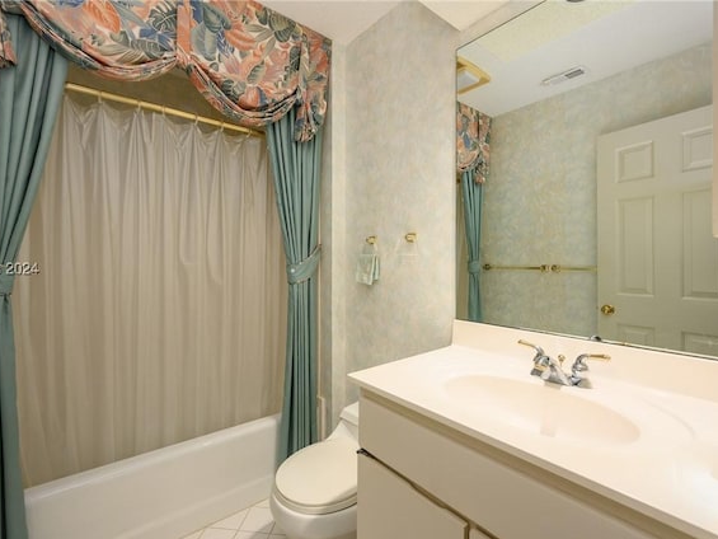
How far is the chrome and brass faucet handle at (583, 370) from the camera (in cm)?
94.0
